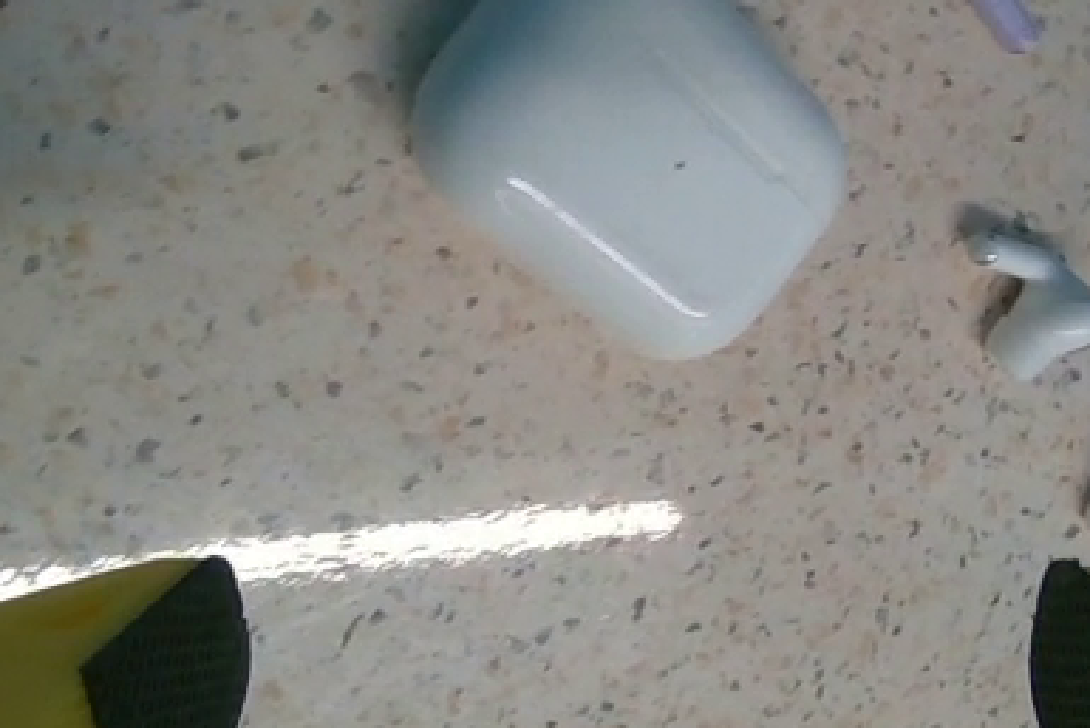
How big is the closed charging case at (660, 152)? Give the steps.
Actual size ≈ 5.7 cm
Edges: (475, 4), (798, 262)
Size in pixels = √((798 − 475)² + (262 − 4)²) = 413 px
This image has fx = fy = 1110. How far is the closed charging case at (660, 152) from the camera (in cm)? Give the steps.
Distance = focal length × actual size ÷ size in pixels = 1110 × 5.7 ÷ 413 = 15.3 cm
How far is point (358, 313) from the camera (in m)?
0.15
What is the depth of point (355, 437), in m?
0.15
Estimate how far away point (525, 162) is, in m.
0.14
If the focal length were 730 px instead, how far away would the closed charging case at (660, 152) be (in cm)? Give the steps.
Distance = focal length × actual size ÷ size in pixels = 730 × 5.7 ÷ 413 = 10.1 cm
